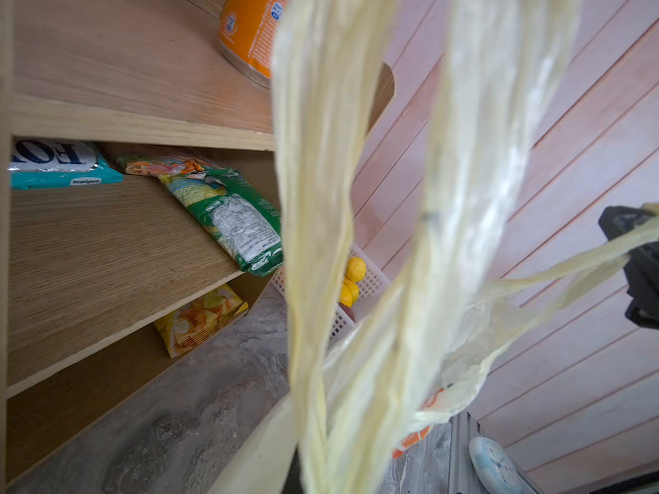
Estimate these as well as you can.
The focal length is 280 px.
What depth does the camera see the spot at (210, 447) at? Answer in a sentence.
I'd estimate 31.6 cm.

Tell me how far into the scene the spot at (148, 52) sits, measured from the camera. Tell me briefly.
Roughly 14.6 cm.

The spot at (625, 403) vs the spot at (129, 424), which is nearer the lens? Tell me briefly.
Going with the spot at (129, 424).

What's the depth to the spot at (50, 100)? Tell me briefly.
Looks like 7.8 cm.

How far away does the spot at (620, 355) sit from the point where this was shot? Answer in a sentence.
The depth is 53.3 cm.

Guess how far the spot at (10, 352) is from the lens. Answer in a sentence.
The depth is 14.7 cm.

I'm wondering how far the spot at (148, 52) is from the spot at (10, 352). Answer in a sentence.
My estimate is 17.2 cm.

